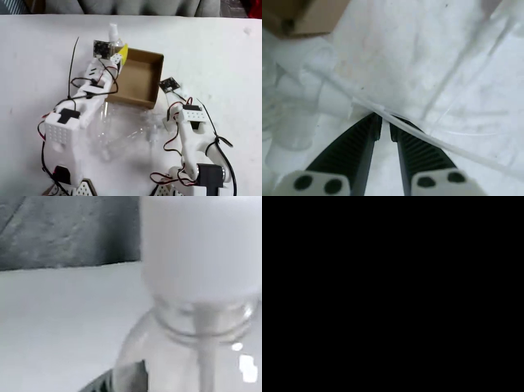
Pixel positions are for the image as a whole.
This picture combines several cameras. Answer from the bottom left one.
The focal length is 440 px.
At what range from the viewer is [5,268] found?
0.328 meters

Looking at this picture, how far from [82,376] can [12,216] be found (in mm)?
111

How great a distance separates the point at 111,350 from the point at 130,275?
84mm

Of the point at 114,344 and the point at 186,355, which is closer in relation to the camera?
the point at 186,355

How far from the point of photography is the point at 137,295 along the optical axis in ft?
1.030

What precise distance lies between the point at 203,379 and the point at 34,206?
22.0 centimetres

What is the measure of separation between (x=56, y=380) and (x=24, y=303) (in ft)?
0.265

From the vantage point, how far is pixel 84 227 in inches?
11.74

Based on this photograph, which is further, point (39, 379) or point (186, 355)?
point (39, 379)

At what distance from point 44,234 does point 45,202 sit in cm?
2.5

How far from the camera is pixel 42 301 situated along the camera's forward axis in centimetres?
31.5

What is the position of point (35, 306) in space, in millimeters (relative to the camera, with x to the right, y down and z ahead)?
(-62, 8, 310)

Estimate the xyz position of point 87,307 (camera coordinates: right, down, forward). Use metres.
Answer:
(-0.028, 0.009, 0.307)

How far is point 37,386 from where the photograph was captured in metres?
0.250

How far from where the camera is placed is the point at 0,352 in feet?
0.902

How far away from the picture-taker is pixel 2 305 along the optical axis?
0.312m

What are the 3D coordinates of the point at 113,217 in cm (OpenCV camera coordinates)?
(-1.1, -5.0, 29.4)

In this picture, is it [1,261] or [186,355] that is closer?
[186,355]

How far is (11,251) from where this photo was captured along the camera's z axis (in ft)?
1.020

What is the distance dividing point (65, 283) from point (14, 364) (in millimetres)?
84

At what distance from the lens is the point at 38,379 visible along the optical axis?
25.4 centimetres
